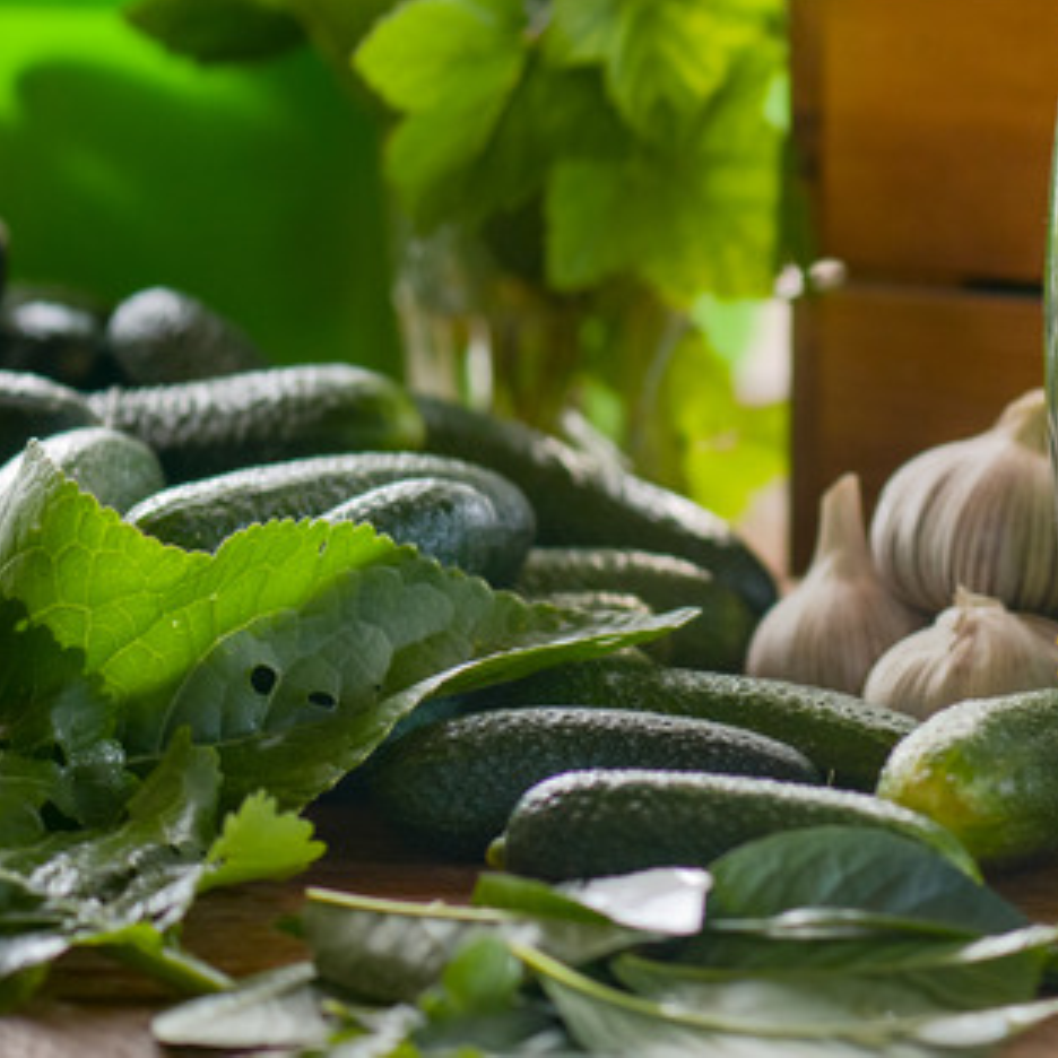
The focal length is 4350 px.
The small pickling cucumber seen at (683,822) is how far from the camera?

Somewhere near 874 millimetres.

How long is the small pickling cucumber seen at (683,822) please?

Around 89 millimetres long.

